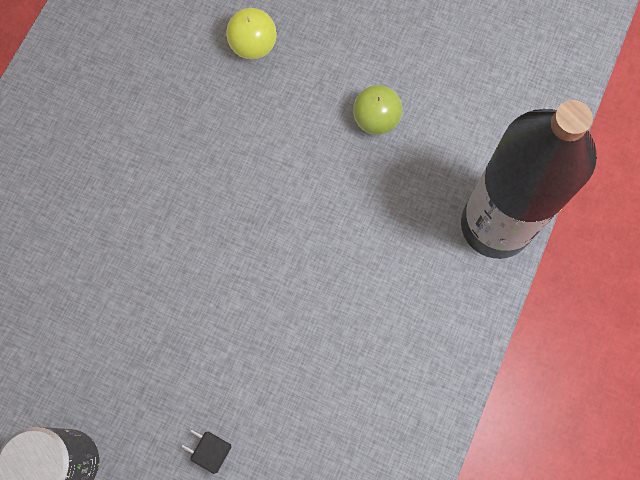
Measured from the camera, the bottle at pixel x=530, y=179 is 680 mm away.
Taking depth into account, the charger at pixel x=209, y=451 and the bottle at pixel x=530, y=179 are 458 mm apart.
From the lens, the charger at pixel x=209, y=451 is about 846 mm away.
